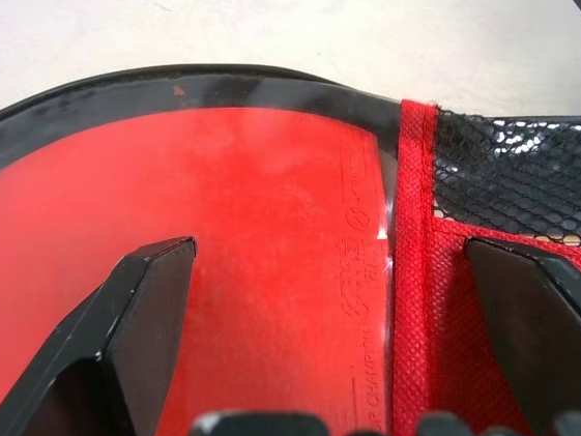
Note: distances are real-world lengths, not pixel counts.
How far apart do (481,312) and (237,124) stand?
0.094 m

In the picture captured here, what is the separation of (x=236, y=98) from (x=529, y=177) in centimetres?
9.8

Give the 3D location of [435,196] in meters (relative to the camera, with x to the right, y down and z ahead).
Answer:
(0.040, -0.006, 0.111)

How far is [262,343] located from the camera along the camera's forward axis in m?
0.096

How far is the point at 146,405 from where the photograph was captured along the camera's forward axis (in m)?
0.070

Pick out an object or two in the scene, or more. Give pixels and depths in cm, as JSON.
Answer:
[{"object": "paddle", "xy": [256, 235], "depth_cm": 11.3}]

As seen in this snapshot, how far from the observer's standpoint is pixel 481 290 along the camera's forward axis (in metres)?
0.093

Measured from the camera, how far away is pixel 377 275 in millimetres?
103

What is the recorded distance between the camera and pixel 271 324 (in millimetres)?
98

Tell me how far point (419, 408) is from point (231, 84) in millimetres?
121

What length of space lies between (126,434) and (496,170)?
0.353ft

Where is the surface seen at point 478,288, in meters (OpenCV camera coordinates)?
(0.044, 0.016, 0.094)

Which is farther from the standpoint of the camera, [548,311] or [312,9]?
[312,9]

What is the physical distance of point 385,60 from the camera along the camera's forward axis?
19.5cm

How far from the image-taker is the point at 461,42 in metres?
0.205

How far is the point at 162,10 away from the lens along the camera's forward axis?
22.8 centimetres

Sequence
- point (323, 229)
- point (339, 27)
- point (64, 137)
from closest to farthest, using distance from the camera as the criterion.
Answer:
point (323, 229), point (64, 137), point (339, 27)

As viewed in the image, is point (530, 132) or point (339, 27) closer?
point (530, 132)
